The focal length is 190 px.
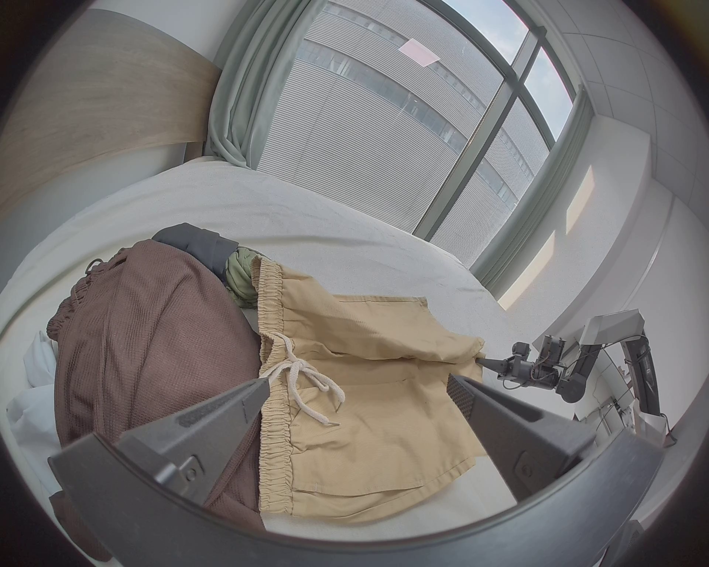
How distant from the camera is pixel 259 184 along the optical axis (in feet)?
2.395

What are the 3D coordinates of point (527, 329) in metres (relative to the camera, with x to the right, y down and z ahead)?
(1.703, 0.450, 1.456)

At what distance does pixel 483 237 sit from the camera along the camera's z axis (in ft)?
5.229

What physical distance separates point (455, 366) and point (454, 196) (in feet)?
4.438

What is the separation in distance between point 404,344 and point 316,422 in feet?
0.478

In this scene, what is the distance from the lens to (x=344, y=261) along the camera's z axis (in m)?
0.515

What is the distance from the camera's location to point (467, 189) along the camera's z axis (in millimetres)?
1262

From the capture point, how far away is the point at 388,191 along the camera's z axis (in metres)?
1.282

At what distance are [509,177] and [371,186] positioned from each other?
1256 millimetres

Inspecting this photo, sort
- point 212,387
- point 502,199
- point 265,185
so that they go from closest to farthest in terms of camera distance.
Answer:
point 212,387
point 265,185
point 502,199

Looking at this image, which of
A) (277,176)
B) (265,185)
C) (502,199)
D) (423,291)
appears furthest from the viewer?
(502,199)

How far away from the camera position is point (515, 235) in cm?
148.9

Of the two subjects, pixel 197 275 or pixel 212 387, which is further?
pixel 197 275

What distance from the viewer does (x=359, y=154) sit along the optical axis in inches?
42.24

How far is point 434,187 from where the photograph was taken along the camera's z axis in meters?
1.330

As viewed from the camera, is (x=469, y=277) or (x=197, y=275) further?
(x=469, y=277)

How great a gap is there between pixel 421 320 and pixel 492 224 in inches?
65.92

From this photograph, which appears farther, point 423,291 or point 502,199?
point 502,199

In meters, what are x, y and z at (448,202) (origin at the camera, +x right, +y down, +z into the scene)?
(0.708, -0.611, 1.292)

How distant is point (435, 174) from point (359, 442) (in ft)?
5.250

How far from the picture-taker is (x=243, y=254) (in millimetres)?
278

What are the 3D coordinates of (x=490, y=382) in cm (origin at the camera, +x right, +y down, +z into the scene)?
(34.7, 25.0, 38.8)

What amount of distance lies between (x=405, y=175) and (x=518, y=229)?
4.119 ft
